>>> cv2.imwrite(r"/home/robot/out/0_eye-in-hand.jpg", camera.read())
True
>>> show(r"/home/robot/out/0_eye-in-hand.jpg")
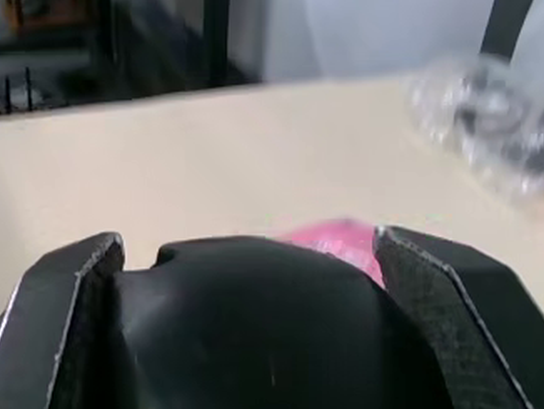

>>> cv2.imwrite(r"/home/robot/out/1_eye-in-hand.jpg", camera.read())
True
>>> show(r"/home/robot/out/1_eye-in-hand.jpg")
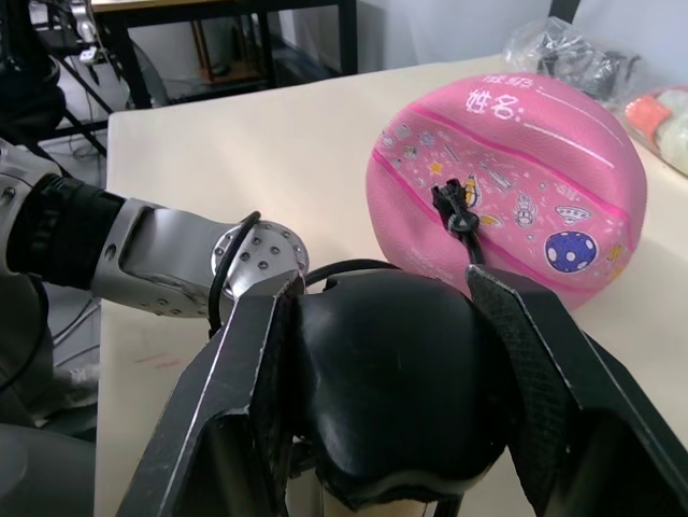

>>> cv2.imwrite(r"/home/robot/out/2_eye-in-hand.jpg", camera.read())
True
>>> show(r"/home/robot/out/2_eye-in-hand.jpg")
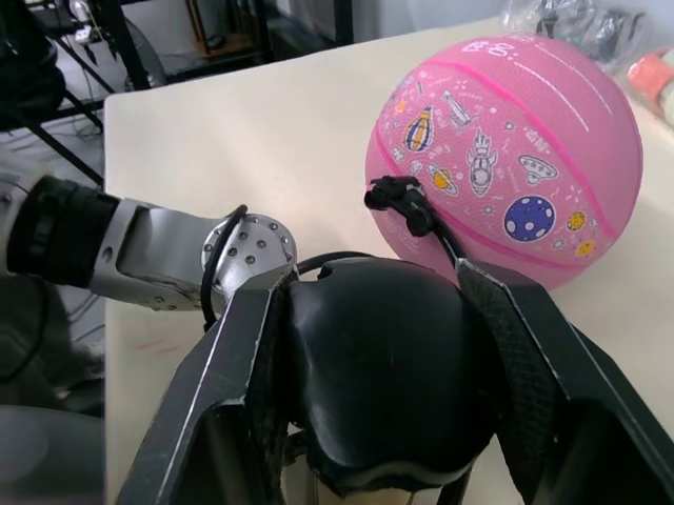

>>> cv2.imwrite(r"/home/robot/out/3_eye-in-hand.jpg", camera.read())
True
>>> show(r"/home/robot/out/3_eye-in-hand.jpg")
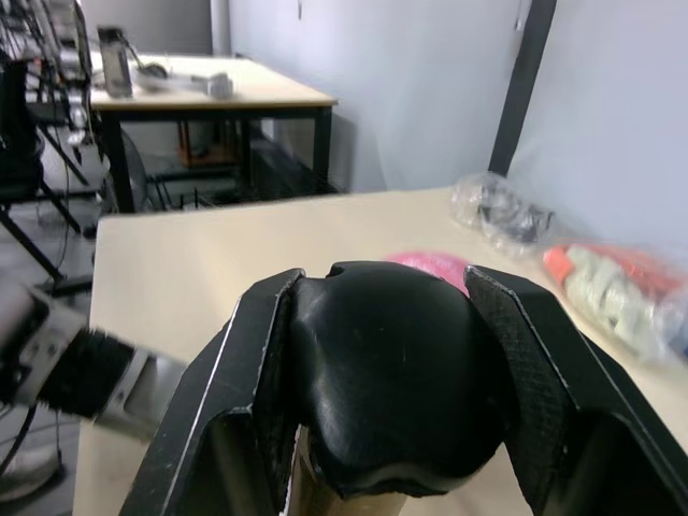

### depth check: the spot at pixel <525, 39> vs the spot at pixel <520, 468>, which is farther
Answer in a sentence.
Between the spot at pixel <525, 39> and the spot at pixel <520, 468>, the one lying at greater depth is the spot at pixel <525, 39>.

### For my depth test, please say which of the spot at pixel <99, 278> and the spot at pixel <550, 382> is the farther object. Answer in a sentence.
Depth comparison of the spot at pixel <99, 278> and the spot at pixel <550, 382>: the farther is the spot at pixel <99, 278>.

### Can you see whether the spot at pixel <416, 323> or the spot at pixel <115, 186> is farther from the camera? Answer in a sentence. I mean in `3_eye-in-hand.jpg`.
Between the spot at pixel <416, 323> and the spot at pixel <115, 186>, the greater distance from the camera belongs to the spot at pixel <115, 186>.

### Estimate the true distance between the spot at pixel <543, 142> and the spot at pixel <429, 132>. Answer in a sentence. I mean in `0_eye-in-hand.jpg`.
The spot at pixel <429, 132> lies at a distance from the spot at pixel <543, 142> of about 13.2 cm.

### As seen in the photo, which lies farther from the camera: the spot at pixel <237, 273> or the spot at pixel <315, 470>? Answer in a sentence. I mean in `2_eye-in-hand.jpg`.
As for the spot at pixel <237, 273> and the spot at pixel <315, 470>, the farther away is the spot at pixel <237, 273>.

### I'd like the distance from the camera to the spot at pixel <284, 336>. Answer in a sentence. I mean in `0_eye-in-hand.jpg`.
Measured from the camera, the spot at pixel <284, 336> is 7.5 cm away.

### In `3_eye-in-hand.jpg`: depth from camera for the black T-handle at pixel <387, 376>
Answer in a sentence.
Measured from the camera, the black T-handle at pixel <387, 376> is 6.7 cm away.

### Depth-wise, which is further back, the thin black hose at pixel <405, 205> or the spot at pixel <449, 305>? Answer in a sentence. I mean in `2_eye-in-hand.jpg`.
Of the thin black hose at pixel <405, 205> and the spot at pixel <449, 305>, the one with the larger depth is the thin black hose at pixel <405, 205>.

